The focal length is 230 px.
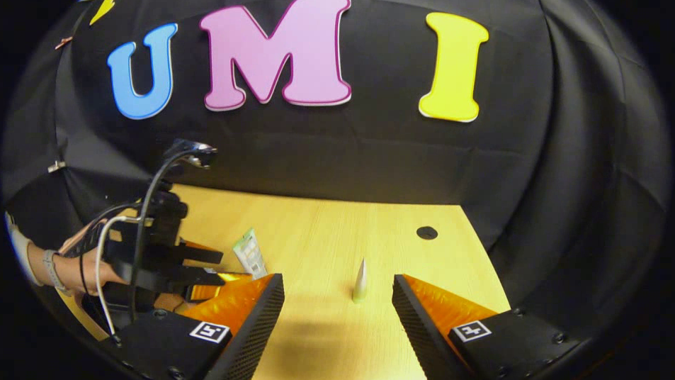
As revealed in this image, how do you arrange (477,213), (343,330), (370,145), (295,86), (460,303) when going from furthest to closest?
1. (477,213)
2. (370,145)
3. (295,86)
4. (343,330)
5. (460,303)

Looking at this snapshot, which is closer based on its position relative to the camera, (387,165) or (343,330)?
(343,330)

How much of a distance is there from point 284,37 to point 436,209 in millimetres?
640

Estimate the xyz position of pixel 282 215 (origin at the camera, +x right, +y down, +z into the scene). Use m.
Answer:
(-0.148, 0.081, 0.599)

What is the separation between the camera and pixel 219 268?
1.366 feet

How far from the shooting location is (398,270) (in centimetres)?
42.8

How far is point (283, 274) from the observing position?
1.371 feet

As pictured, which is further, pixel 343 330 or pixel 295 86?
pixel 295 86

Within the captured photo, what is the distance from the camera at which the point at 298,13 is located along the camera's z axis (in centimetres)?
32.9

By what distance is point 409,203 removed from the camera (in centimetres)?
64.3

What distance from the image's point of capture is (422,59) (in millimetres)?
389

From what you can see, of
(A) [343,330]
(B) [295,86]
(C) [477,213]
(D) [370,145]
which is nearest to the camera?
(A) [343,330]

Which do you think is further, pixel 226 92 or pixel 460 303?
pixel 226 92

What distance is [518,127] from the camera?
45.6cm

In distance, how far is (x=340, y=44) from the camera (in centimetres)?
37.7

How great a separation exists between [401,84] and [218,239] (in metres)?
0.60

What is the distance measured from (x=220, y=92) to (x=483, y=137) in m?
0.67

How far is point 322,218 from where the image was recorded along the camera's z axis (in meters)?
0.59

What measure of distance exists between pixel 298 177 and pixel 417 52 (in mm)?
469

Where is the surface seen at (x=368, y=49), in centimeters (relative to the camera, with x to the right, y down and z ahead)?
(6.7, -32.9, 38.4)

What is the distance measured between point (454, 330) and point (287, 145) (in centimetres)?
53.4

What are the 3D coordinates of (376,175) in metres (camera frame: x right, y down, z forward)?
(0.102, -0.042, 0.582)

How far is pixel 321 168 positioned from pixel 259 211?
225mm
